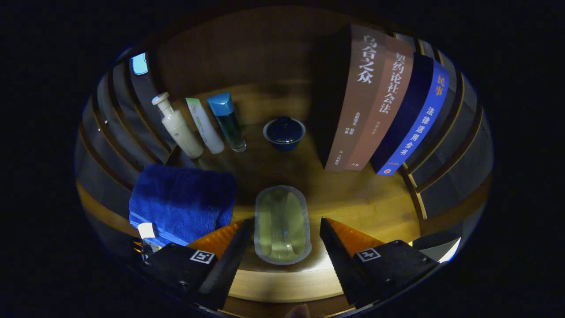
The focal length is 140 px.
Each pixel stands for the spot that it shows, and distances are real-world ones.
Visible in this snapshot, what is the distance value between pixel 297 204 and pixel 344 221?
0.083 meters

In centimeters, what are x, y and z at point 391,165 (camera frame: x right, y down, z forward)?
(18.6, 0.1, 20.6)

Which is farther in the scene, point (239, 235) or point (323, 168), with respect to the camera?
point (323, 168)

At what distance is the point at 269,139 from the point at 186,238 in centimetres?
21.7

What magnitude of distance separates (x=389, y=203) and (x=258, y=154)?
0.880ft

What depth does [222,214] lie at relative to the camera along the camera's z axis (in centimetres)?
18.3

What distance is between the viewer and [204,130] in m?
0.230

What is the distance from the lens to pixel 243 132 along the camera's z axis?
12.74 inches

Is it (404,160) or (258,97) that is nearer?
(404,160)

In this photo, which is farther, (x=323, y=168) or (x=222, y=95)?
(x=323, y=168)

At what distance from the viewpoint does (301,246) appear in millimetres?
148

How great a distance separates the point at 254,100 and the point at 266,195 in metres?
0.227

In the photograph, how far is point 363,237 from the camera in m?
0.090

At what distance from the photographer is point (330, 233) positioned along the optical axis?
10.9 cm

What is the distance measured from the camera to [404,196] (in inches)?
7.88

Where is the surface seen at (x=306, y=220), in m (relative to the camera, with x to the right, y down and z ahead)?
(0.027, 0.083, 0.177)

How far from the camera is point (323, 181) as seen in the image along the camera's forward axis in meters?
0.238
